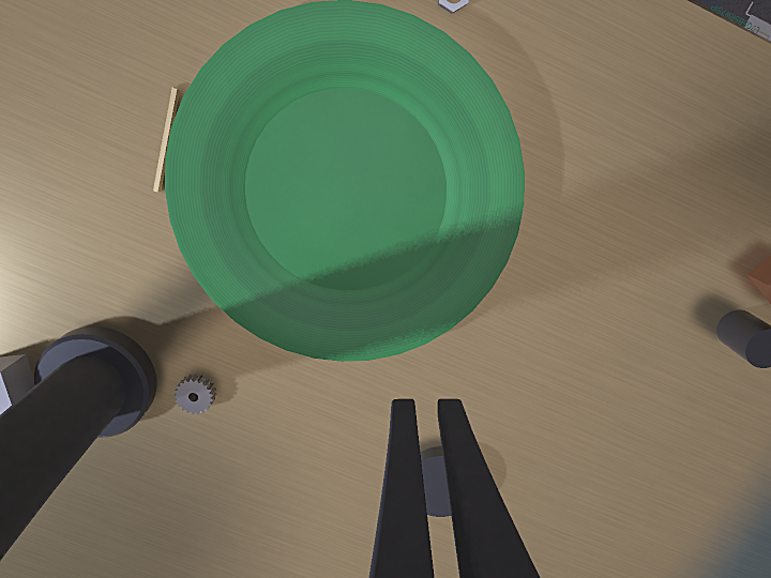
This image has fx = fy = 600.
What lateral and vertical jog brings the TCP onto the line toward the driver bit?
a) left 17 centimeters, then up 5 centimeters
b) right 17 centimeters, then down 5 centimeters
c) right 17 centimeters, then up 5 centimeters
d) left 17 centimeters, then down 5 centimeters
Answer: a)
What lateral and vertical jog brings the TCP onto the line toward the plate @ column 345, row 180?
a) left 4 centimeters, then up 2 centimeters
b) right 4 centimeters, then up 2 centimeters
Answer: a)
What's the approach-axis offset to the cylinder from the fingertips?
a) 26 centimeters
b) 12 centimeters
Answer: a)
The gear sideways from the fingers: how far?
a) right 16 centimeters
b) left 16 centimeters
Answer: b)
